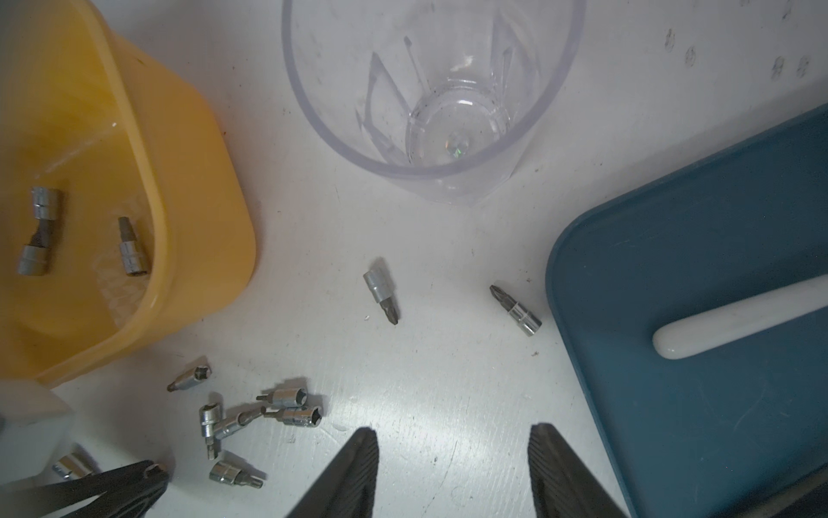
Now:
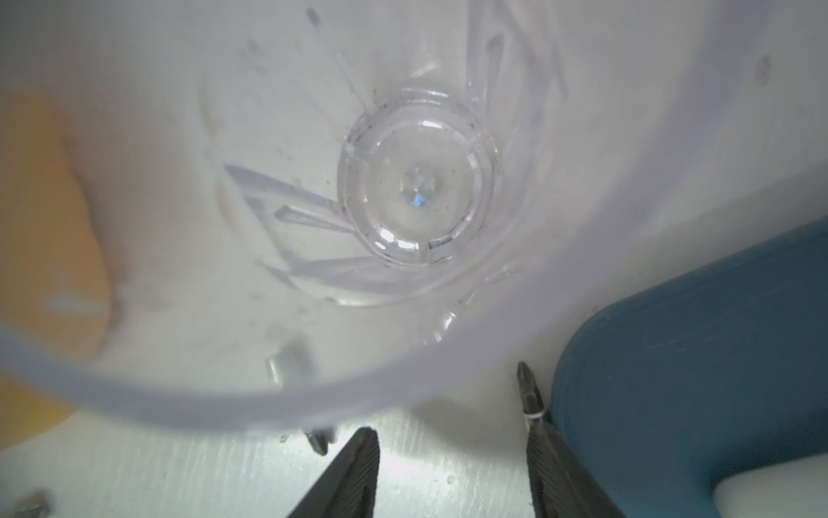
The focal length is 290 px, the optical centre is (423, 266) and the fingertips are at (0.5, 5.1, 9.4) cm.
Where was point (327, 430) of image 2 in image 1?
[397, 311]
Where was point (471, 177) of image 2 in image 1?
[492, 136]
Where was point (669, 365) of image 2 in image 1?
[625, 256]
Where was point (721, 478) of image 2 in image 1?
[658, 326]
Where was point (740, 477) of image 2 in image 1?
[671, 324]
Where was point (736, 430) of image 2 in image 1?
[672, 297]
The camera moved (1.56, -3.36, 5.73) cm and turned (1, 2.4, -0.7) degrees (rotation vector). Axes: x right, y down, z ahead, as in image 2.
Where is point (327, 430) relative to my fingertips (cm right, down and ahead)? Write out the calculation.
In image 1: (397, 311)
Lens distortion: small
Without the rotation = (397, 311) rotated by (-1, -2.4, 0.7) degrees = (384, 316)
Parallax in y = 316 - 430 = -114 px
Pixels from centre = 316 - 266 = 50 px
Depth = (focal length * move down - pixels from centre * move ahead) / parallax = (290 * (-3.36) - 50 * 5.73) / (-114) = (-974.4 - 286.5) / (-114) = -1260.9 / (-114) = 11.1 cm
Right of the camera: about -3.7 cm
Down from the camera: about 5.9 cm
Offset = (right, down, depth) - fingertips = (-3.7, 5.9, 11.1) - (0.5, 5.1, 9.4) = (-4.2, 0.8, 1.7) cm
Between the fingers? maybe
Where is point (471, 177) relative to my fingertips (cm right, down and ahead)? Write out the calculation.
In image 1: (492, 136)
Lens distortion: small, but non-square pixels can throw off triangulation
Depth by eye: about 11.1 cm
Right of the camera: about 1.8 cm
Down from the camera: about -3.2 cm
Offset = (right, down, depth) - fingertips = (1.8, -3.2, 11.1) - (0.5, 5.1, 9.4) = (1.3, -8.3, 1.7) cm
Between the fingers? no
